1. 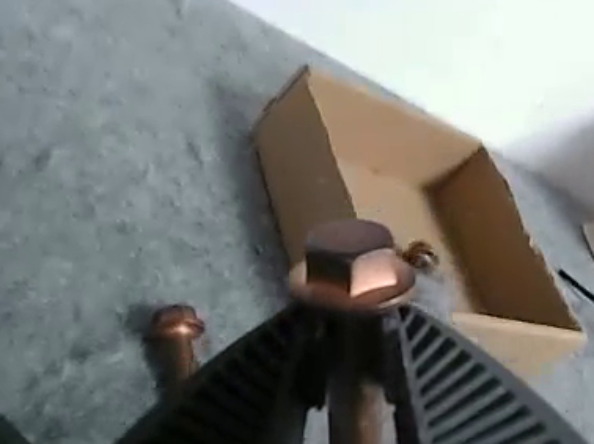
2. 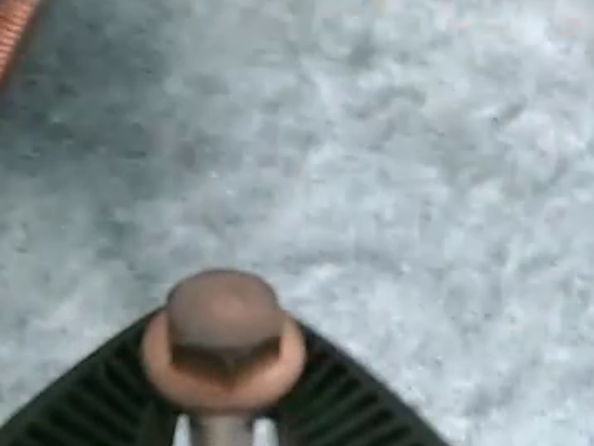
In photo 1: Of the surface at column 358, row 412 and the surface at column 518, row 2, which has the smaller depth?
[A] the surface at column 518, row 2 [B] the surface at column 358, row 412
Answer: [B]
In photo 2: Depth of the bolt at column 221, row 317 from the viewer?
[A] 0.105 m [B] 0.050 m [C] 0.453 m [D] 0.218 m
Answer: [A]
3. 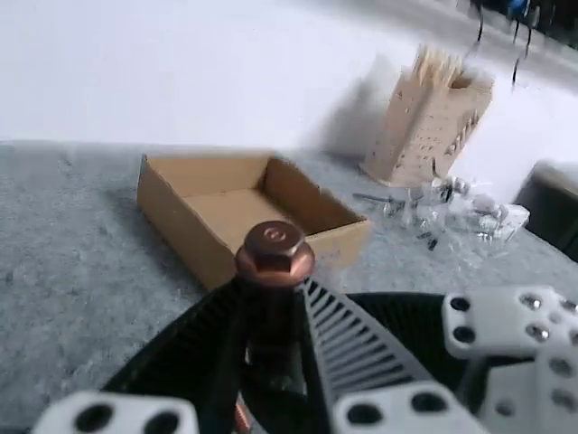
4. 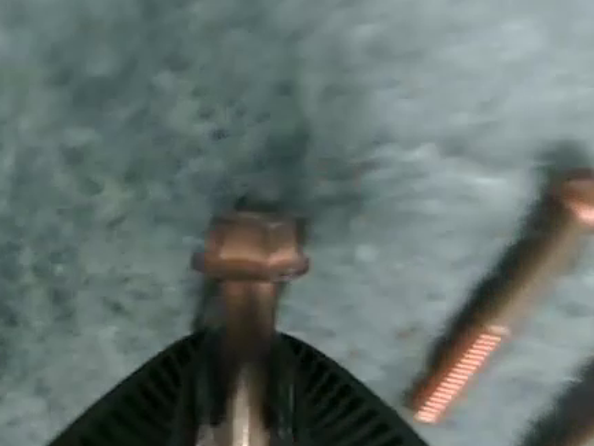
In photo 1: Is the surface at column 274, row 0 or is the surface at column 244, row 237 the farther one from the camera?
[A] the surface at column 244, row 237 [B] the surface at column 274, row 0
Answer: [B]
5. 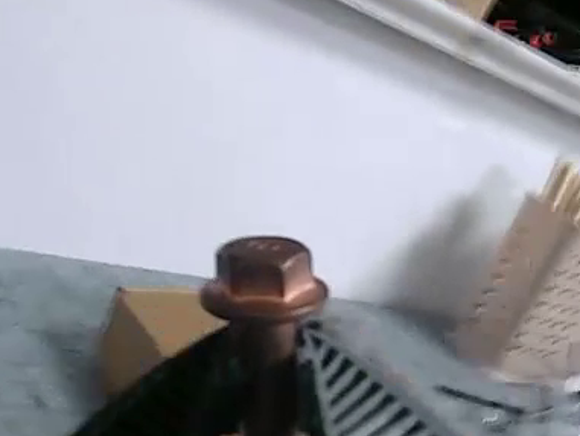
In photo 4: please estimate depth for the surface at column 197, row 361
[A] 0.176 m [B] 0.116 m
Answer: [B]
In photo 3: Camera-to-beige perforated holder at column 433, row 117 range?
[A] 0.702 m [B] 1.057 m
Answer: [A]
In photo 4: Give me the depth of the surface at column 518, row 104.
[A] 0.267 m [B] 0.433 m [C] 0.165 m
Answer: [C]
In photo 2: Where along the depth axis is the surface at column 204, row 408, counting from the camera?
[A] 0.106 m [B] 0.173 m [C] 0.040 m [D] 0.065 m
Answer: [A]
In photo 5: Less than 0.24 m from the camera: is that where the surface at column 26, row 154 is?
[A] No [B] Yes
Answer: [A]
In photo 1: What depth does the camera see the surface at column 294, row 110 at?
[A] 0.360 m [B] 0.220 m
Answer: [A]
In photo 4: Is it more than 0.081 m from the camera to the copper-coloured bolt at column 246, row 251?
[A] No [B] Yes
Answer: [B]
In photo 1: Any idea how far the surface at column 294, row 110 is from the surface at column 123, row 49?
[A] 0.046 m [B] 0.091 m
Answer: [B]
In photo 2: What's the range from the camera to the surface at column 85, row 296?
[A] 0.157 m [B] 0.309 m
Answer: [A]
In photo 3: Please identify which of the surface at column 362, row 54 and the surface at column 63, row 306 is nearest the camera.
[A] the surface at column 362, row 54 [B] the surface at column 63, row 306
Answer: [B]
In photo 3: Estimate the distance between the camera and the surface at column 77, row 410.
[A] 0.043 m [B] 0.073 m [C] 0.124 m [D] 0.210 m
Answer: [B]
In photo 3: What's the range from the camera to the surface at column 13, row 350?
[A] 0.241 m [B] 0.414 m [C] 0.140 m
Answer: [A]
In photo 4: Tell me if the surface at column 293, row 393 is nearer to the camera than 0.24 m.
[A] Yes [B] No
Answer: [A]
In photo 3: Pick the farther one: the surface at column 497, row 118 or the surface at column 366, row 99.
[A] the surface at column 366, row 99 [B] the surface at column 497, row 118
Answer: [B]
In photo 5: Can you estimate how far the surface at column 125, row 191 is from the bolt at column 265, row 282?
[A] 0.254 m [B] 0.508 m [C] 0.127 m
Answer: [B]
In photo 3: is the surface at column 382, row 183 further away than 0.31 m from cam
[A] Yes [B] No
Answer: [A]
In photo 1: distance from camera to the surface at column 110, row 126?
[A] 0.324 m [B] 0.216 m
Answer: [A]
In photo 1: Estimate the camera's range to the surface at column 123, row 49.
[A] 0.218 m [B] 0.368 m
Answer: [B]
